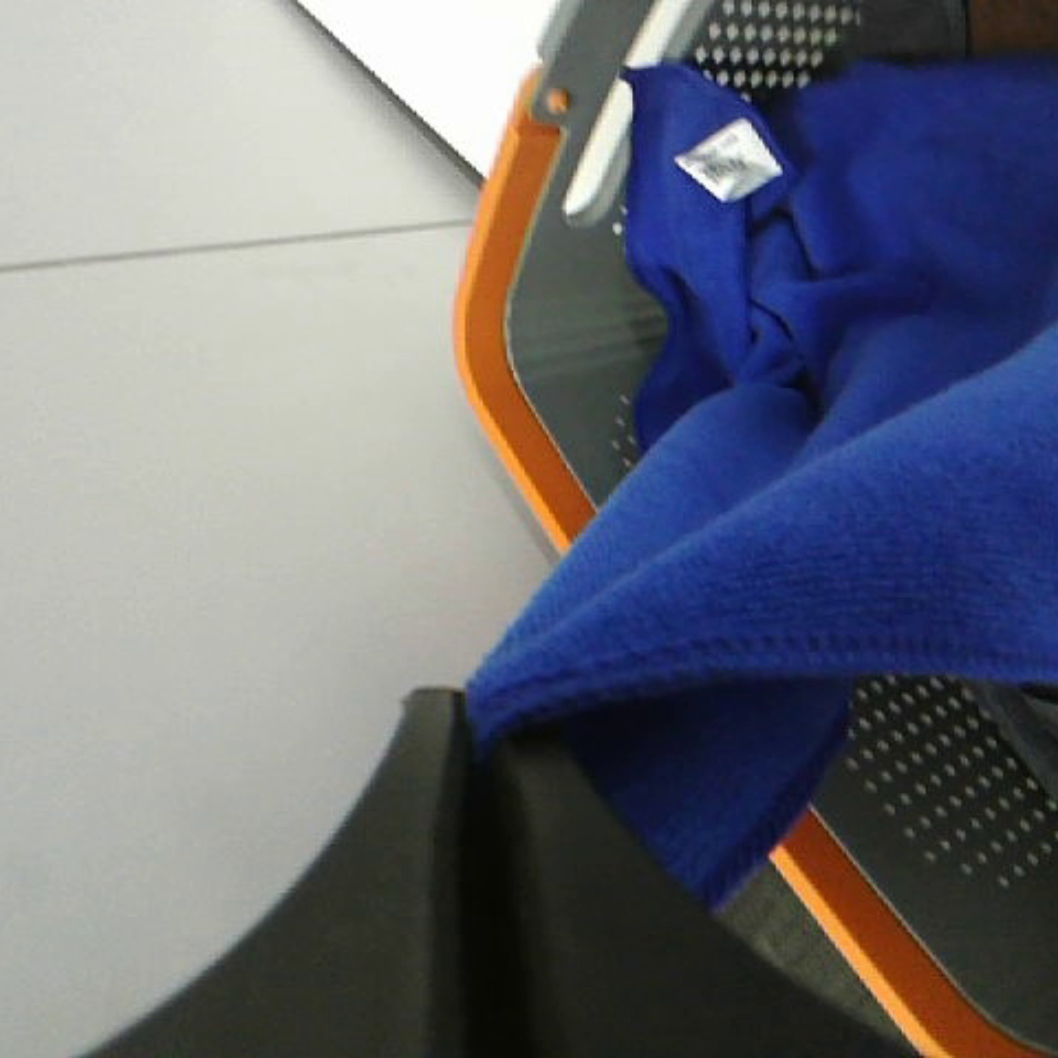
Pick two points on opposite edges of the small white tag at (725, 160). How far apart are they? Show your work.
Physical size ≈ 2.9 cm
Edge pixels: (710, 135), (747, 195)
Size in pixels = sqrt((747 - 710)^2 + (195 - 135)^2) = 70 px
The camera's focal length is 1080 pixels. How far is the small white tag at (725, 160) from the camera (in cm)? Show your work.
Depth = focal length * physical size / size in pixels = 1080 * 2.9 / 70 = 44.7 cm
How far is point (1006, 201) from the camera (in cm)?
40.7
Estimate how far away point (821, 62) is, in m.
0.47
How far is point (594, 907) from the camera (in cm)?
7.6
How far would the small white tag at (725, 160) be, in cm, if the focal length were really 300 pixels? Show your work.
Depth = focal length * physical size / size in pixels = 300 * 2.9 / 70 = 12.4 cm
